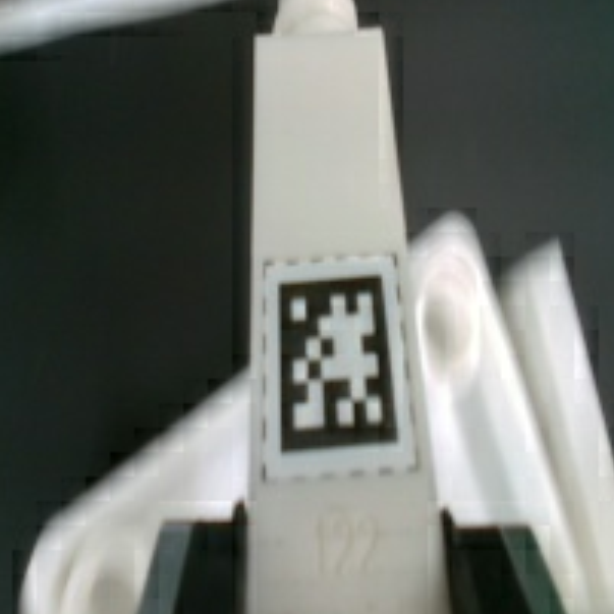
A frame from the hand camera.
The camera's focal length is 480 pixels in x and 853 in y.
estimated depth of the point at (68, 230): 8.9 inches
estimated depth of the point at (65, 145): 9.1 inches
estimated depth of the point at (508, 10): 11.5 inches
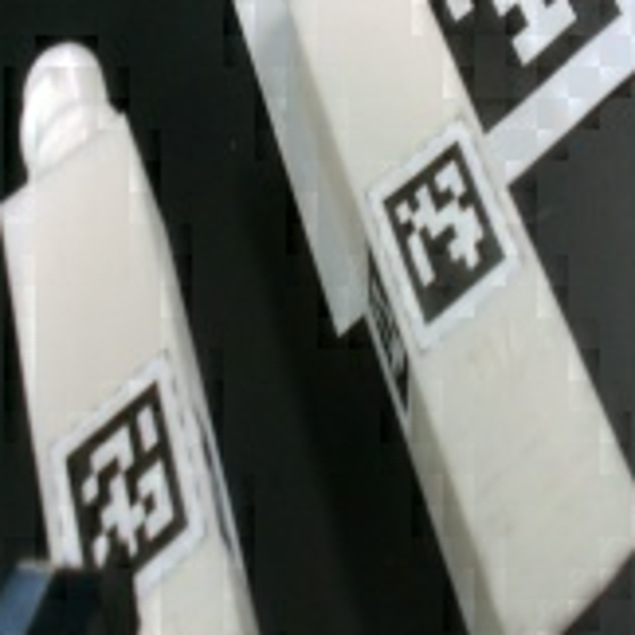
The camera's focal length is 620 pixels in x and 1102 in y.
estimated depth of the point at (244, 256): 6.8 inches
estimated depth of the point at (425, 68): 5.7 inches
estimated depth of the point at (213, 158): 7.1 inches
